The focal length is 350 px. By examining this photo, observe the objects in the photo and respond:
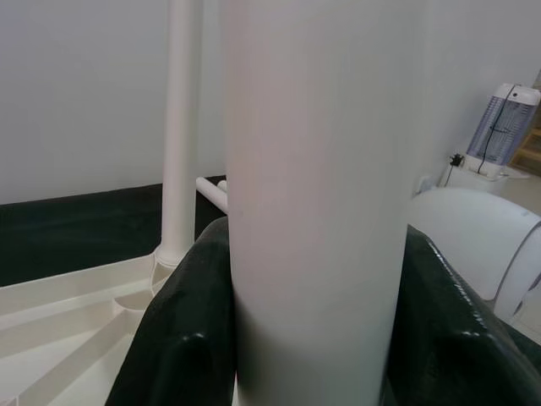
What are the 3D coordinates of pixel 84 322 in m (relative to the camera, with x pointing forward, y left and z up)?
(0.335, 0.184, -0.119)

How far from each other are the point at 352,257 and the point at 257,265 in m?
0.016

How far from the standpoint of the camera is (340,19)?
0.051 meters

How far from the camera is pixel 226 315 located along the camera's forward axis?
0.199 feet

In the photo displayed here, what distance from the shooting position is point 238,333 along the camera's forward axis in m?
0.066

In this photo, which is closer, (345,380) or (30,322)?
(345,380)

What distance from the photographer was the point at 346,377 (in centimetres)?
6.2

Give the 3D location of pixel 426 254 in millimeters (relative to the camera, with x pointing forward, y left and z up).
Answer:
(69, -30, -11)

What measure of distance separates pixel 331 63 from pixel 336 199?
0.069ft

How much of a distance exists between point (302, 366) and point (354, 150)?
3.9 centimetres

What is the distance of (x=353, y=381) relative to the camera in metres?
0.063

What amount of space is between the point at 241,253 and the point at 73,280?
0.339 meters

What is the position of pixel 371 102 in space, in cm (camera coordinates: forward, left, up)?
(5.4, -1.5, 1.5)

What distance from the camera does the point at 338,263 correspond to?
0.056m

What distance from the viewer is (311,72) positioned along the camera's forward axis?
5.4 cm

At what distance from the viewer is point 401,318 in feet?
0.206

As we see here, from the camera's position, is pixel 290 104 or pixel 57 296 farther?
pixel 57 296

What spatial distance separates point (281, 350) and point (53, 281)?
0.342 m

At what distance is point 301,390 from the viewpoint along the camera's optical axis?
6.2cm

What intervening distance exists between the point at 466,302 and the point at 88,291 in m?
0.369

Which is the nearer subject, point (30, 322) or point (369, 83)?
point (369, 83)
